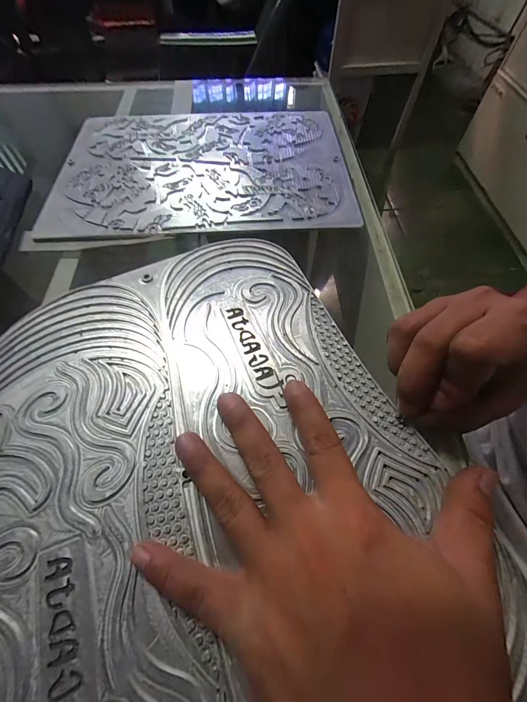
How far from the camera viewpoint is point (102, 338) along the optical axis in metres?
0.201

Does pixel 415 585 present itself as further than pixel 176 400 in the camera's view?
No

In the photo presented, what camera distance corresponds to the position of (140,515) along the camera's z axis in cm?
15.0

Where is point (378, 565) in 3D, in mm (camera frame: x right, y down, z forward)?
(42, 78, 110)

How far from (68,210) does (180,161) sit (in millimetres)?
118

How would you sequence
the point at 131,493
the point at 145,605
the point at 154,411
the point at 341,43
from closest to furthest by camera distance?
the point at 145,605 < the point at 131,493 < the point at 154,411 < the point at 341,43

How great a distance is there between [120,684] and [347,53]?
1.819 m

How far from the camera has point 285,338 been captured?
20.3 cm

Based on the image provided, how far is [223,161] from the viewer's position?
0.307m

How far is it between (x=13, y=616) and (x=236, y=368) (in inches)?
5.95

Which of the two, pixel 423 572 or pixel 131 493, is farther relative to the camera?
pixel 131 493

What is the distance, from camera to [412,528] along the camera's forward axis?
0.148 metres

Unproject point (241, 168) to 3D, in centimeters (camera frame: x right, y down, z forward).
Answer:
(-2.2, -18.4, 30.4)

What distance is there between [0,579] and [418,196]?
6.128ft

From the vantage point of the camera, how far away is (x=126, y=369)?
19.0cm

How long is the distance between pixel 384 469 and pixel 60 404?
18.9 cm

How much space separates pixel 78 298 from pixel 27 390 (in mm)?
72

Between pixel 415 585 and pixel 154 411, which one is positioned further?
pixel 154 411

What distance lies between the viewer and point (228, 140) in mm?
323

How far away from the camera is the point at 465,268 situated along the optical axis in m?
1.329

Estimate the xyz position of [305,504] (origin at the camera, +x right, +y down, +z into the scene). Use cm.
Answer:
(1.8, 6.7, 13.1)

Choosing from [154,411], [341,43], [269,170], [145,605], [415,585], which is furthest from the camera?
[341,43]

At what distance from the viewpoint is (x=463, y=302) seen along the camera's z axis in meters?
0.161
